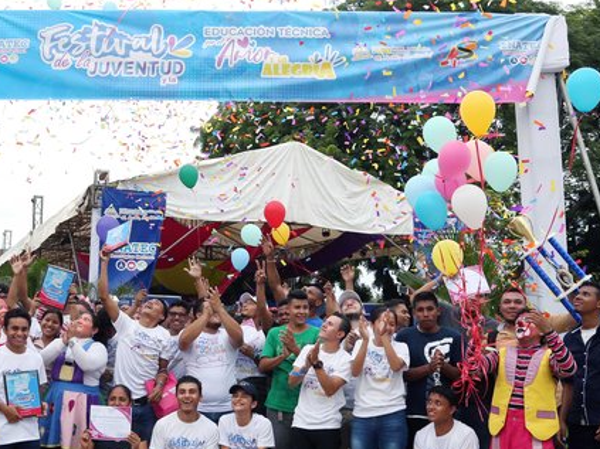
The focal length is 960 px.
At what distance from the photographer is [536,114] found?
9259mm

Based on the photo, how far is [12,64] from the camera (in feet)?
29.2

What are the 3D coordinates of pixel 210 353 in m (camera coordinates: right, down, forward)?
(-0.65, 0.93, 6.95)

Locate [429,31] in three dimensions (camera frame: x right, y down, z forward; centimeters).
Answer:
(123, -184, 932)

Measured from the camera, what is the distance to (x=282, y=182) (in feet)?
36.5

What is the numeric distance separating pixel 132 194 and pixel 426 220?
4.64 meters

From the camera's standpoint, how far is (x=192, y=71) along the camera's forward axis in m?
9.07

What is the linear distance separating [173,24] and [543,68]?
351cm

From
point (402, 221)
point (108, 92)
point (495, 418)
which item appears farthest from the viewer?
point (402, 221)

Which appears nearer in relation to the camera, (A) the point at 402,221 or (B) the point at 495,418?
(B) the point at 495,418

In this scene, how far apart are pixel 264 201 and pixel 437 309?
4583 mm

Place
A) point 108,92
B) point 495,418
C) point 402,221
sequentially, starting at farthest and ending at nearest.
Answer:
point 402,221 → point 108,92 → point 495,418

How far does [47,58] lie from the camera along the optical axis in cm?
892

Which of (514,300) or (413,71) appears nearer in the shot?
(514,300)

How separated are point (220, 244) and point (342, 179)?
536cm

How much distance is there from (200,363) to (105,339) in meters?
0.73

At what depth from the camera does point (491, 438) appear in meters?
6.38

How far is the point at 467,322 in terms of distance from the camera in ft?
21.6

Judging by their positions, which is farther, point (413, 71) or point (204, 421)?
point (413, 71)

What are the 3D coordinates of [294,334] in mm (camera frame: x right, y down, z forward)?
(-44, 793, 6944)

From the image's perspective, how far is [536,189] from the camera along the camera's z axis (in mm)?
9094

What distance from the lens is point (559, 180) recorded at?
9.14 m

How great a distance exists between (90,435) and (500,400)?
261 cm
